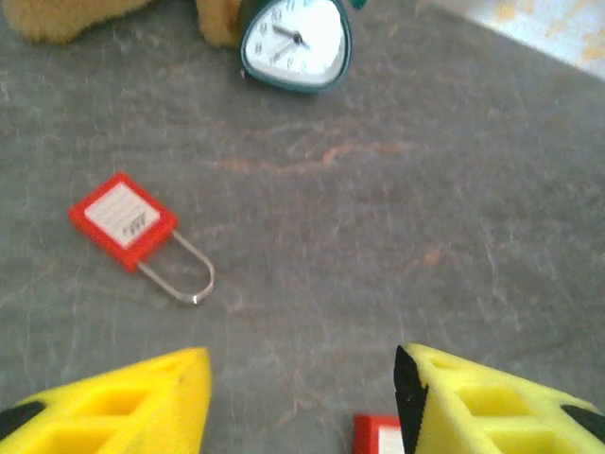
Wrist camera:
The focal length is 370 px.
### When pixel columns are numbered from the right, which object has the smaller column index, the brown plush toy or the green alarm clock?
the green alarm clock

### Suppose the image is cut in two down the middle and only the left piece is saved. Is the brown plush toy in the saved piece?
yes

